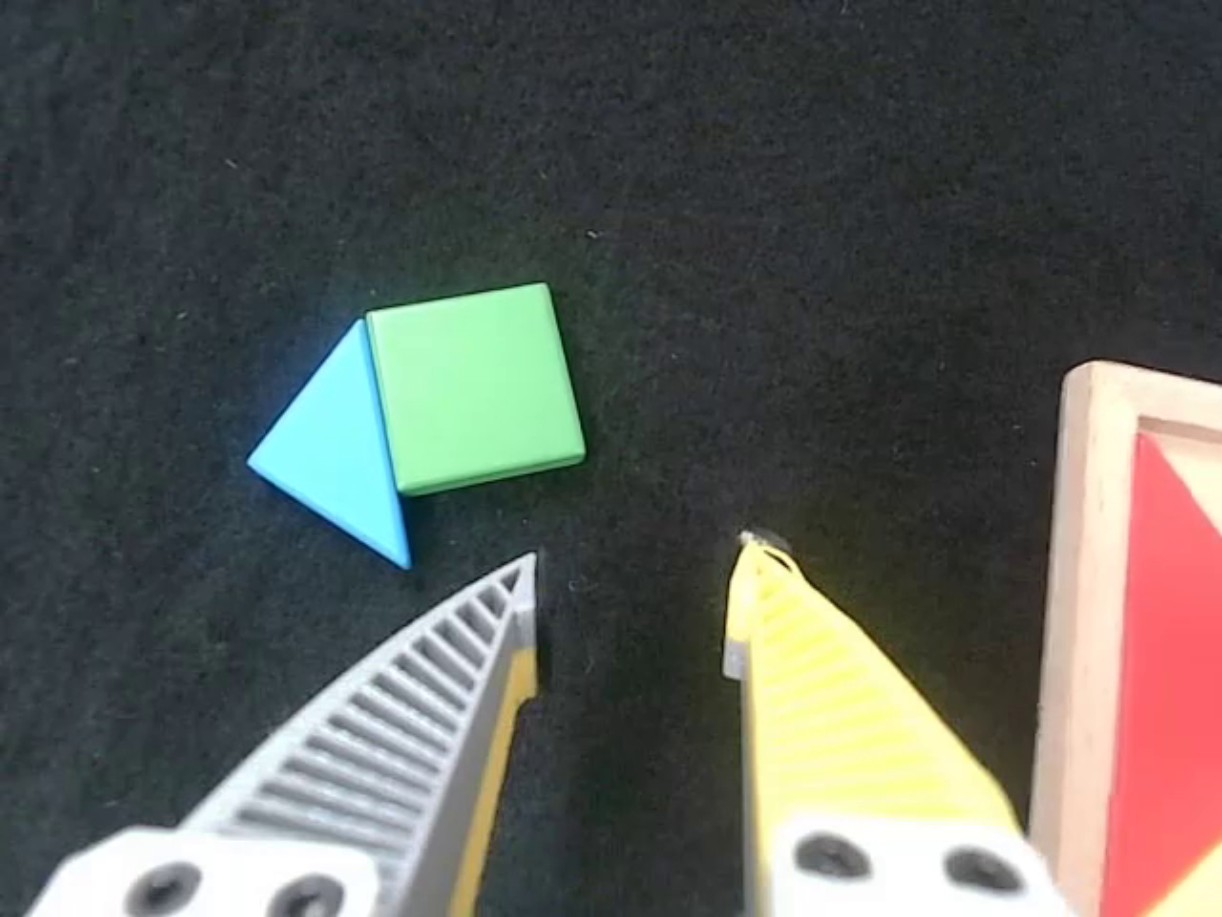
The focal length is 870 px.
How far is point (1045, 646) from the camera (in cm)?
16.9
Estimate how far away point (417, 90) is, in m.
0.18
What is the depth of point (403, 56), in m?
0.18
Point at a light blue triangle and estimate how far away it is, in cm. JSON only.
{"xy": [335, 461], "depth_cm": 15.6}
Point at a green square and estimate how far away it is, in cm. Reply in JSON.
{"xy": [474, 388], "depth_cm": 16.1}
